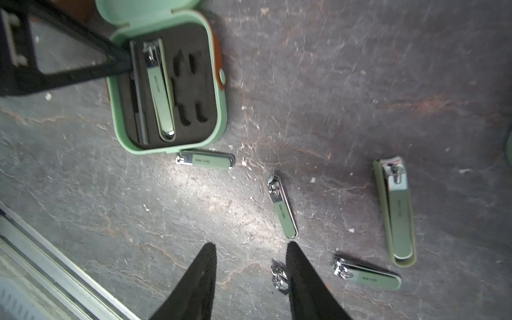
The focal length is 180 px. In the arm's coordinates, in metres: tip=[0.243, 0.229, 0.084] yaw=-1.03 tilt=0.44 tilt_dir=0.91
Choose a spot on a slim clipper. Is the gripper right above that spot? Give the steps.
Slim clipper: at (205, 161)
Where the gripper would land: (266, 208)
Gap right in the picture ≈ -0.061 m
Gap up in the picture ≈ 0.041 m
Picture right, in the arm's axes = (cos(yaw), sin(yaw)) = (cos(-1.03), sin(-1.03)) = (0.515, -0.857)
Picture up, in the arm's axes = (-sin(yaw), cos(yaw)) = (0.857, 0.515)
Move = gap right × picture right + gap up × picture up = -0.061 × (0.515, -0.857) + 0.041 × (0.857, 0.515) = (0.004, 0.073) m
New position = tip + move = (0.243, 0.229) + (0.004, 0.073) = (0.247, 0.302) m
Distance to move = √(0.004² + 0.073²) = 0.073 m
Lined up (within 0.02 m)? 0.073 ≥ 0.02, so no
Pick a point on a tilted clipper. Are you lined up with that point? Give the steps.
Tilted clipper: at (282, 208)
Where the gripper would land: (266, 208)
Gap right in the picture ≈ 0.016 m
Gap up in the picture ≈ 0.001 m
Picture right, in the arm's axes = (cos(yaw), sin(yaw)) = (cos(-1.03), sin(-1.03)) = (0.515, -0.857)
Picture up, in the arm's axes = (-sin(yaw), cos(yaw)) = (0.857, 0.515)
Move = gap right × picture right + gap up × picture up = 0.016 × (0.515, -0.857) + 0.001 × (0.857, 0.515) = (0.009, -0.013) m
New position = tip + move = (0.243, 0.229) + (0.009, -0.013) = (0.252, 0.216) m
Distance to move = √(0.009² + (-0.013)²) = 0.016 m
Lined up (within 0.02 m)? 0.016 < 0.02, so yes
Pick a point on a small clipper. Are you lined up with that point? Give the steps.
Small clipper: at (279, 278)
Where the gripper would land: (266, 208)
Gap right in the picture ≈ 0.014 m
Gap up in the picture ≈ -0.064 m
Picture right, in the arm's axes = (cos(yaw), sin(yaw)) = (cos(-1.03), sin(-1.03)) = (0.515, -0.857)
Picture up, in the arm's axes = (-sin(yaw), cos(yaw)) = (0.857, 0.515)
Move = gap right × picture right + gap up × picture up = 0.014 × (0.515, -0.857) + (-0.064) × (0.857, 0.515) = (-0.048, -0.045) m
New position = tip + move = (0.243, 0.229) + (-0.048, -0.045) = (0.195, 0.184) m
Distance to move = √((-0.048)² + (-0.045)²) = 0.066 m
Lined up (within 0.02 m)? 0.066 ≥ 0.02, so no
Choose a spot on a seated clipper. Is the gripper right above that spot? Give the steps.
Seated clipper: at (160, 91)
Where the gripper would land: (266, 208)
Gap right in the picture ≈ -0.104 m
Gap up in the picture ≈ 0.104 m
Picture right, in the arm's axes = (cos(yaw), sin(yaw)) = (cos(-1.03), sin(-1.03)) = (0.515, -0.857)
Picture up, in the arm's axes = (-sin(yaw), cos(yaw)) = (0.857, 0.515)
Move = gap right × picture right + gap up × picture up = -0.104 × (0.515, -0.857) + 0.104 × (0.857, 0.515) = (0.036, 0.143) m
New position = tip + move = (0.243, 0.229) + (0.036, 0.143) = (0.279, 0.372) m
Distance to move = √(0.036² + 0.143²) = 0.147 m
Lined up (within 0.02 m)? 0.147 ≥ 0.02, so no
